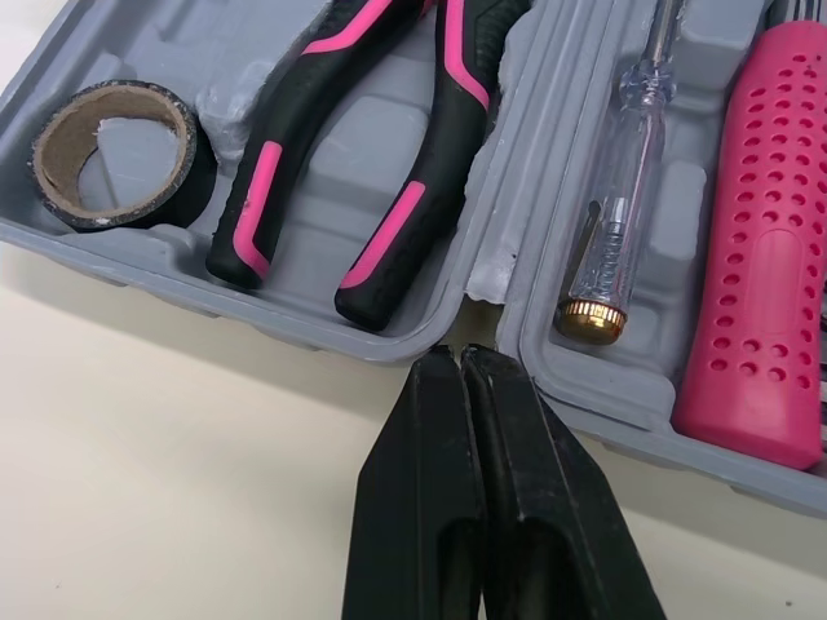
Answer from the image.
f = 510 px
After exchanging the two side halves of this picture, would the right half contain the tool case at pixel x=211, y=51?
yes
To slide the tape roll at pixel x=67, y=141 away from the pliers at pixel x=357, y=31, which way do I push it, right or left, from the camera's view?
left
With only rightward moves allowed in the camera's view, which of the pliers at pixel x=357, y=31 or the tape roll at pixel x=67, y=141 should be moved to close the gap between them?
the tape roll
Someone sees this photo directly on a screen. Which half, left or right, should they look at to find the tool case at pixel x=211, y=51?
left
